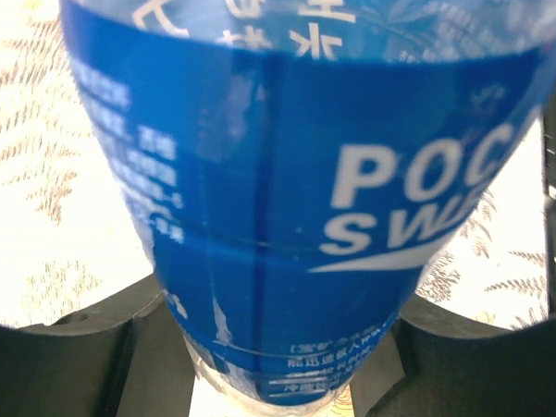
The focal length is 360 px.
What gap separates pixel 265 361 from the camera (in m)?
0.070

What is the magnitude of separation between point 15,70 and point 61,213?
4.33 inches

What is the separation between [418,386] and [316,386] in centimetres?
2.2

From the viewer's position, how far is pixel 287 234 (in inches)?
1.94

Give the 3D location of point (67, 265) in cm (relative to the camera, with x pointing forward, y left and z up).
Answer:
(21.6, 12.8, -3.5)

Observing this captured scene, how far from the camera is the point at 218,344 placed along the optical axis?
0.235 feet

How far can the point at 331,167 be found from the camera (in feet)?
0.145

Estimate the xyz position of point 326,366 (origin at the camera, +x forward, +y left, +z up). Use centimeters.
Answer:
(7.3, -1.0, -3.2)

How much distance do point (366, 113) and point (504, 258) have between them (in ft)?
0.723

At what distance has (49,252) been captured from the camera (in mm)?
218

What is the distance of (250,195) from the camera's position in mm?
47

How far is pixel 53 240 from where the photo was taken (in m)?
0.220

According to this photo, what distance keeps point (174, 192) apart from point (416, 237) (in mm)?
36

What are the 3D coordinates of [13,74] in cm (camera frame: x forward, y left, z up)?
(24.4, 18.2, 9.2)

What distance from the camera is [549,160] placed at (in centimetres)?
23.3

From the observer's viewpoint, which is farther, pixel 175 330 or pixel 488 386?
pixel 175 330

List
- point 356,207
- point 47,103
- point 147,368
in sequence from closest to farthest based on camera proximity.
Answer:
point 356,207 → point 147,368 → point 47,103

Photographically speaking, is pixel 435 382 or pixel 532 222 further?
pixel 532 222

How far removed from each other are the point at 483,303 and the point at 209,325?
0.653 feet

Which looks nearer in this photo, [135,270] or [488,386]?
[488,386]

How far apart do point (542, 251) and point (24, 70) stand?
0.357 meters

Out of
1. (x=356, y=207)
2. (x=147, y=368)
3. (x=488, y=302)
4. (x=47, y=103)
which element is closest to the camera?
(x=356, y=207)

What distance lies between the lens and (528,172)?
9.00 inches
